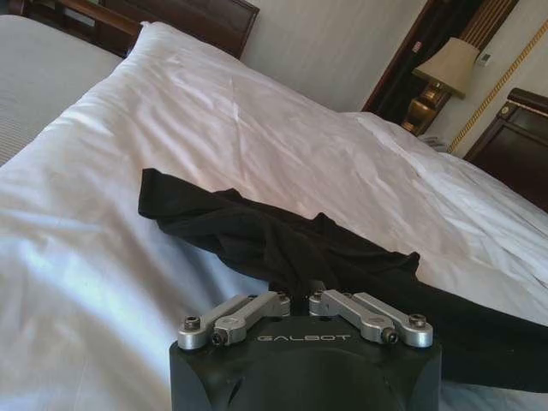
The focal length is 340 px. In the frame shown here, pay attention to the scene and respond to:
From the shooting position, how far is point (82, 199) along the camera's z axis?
0.35 m

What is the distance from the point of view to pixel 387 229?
2.386 feet

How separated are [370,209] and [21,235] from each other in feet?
2.13

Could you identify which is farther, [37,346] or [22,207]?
[22,207]

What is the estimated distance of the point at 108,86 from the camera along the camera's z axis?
2.159ft

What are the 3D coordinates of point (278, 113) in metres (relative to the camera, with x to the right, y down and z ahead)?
(0.009, -0.307, 1.072)

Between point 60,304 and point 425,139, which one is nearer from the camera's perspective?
point 60,304

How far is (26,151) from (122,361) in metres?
0.30

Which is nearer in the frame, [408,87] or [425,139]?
[425,139]

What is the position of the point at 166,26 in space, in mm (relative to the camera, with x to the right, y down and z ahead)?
(-487, -816, 1492)

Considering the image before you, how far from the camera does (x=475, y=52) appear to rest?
2.36m

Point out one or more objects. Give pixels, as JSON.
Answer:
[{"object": "black fabric", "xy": [258, 235]}]

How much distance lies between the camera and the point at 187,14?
2698 mm

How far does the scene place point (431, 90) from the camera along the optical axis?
8.557 ft

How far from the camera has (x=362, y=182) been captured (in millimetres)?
893

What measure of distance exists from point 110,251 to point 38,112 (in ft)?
2.21

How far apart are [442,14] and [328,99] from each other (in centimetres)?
134.6

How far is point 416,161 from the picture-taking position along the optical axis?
4.558 ft
